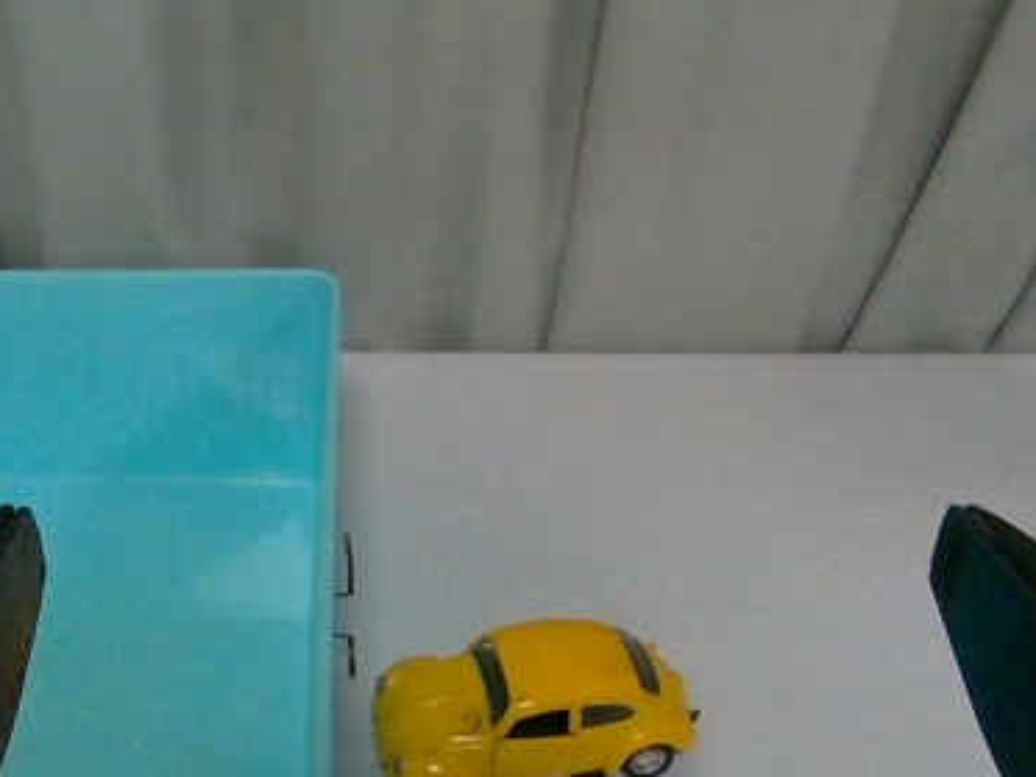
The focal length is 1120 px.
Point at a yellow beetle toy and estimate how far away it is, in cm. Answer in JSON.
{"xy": [533, 711], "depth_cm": 34.3}
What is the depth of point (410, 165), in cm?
51.1
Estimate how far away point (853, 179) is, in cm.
51.6
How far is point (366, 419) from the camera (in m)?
0.528
